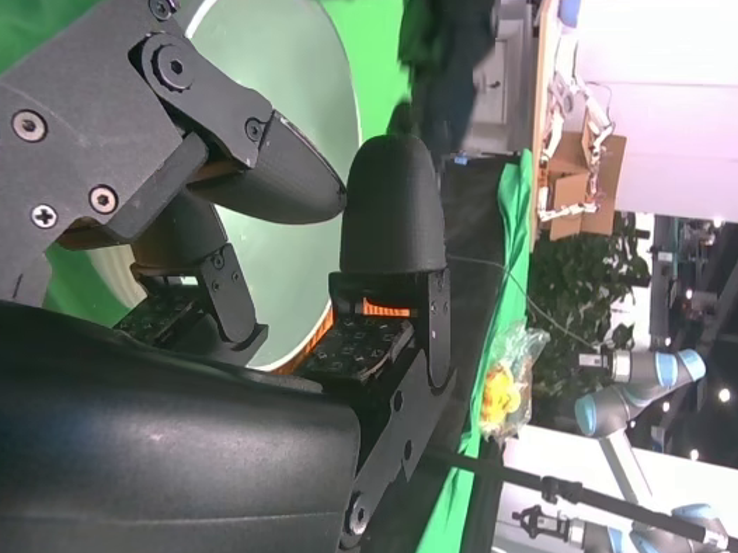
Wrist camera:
Please tell me the depth of pixel (364, 250) as seen from the camera. Answer in a sentence. Seen from the camera, pixel (364, 250) lies at a depth of 15.1 cm.
Which is further off, pixel (296, 237) or pixel (465, 191)? Answer in a sentence. Checking pixel (296, 237) against pixel (465, 191), the farther from the camera turns out to be pixel (465, 191).
Compare the depth of pixel (446, 496) and pixel (554, 250). Which is farther? Answer in a sentence. Comparing pixel (446, 496) with pixel (554, 250), the object at greater depth is pixel (554, 250).
What's the camera depth reading for pixel (54, 11)? Answer in a sentence. From the viewpoint of this photo, pixel (54, 11) is 25.9 cm away.
Looking at this photo, what's the depth of pixel (239, 517)? Answer in a sentence. Seen from the camera, pixel (239, 517) lies at a depth of 8.0 cm.
